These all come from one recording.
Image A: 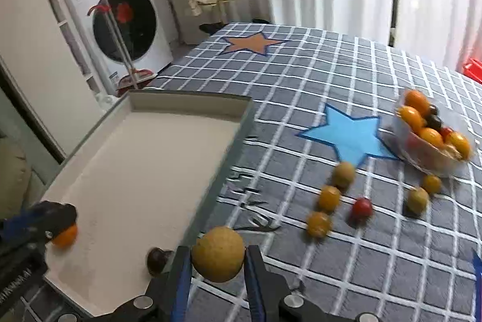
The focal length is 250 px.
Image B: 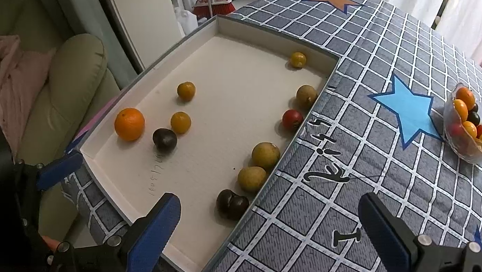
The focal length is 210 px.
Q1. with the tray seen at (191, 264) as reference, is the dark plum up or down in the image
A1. up

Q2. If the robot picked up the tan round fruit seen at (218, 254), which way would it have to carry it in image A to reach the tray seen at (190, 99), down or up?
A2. up

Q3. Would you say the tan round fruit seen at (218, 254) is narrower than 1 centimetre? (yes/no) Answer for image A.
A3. No

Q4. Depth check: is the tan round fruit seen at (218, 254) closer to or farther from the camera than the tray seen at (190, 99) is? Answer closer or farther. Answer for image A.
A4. closer

